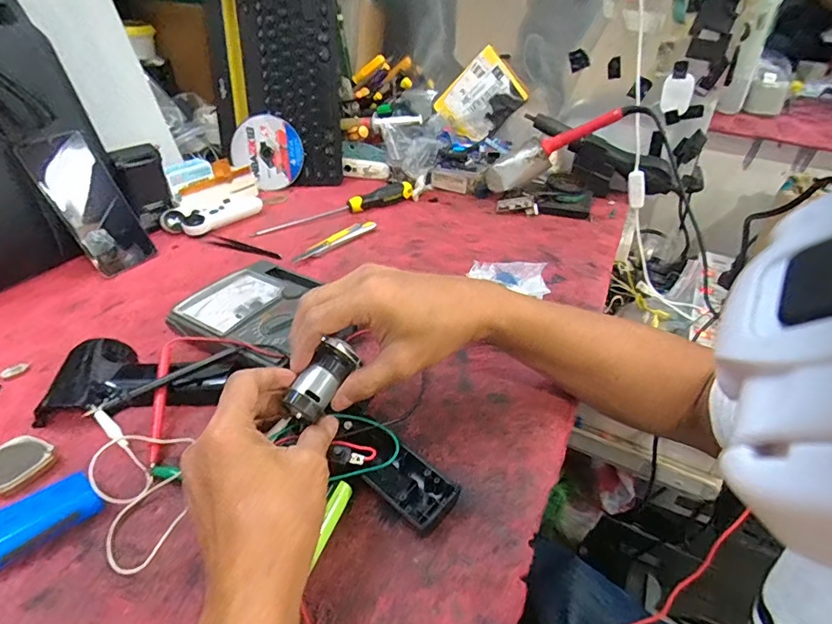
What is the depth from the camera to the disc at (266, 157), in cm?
77.2
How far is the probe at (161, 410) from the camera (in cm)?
37.9
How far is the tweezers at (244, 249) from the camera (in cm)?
62.1
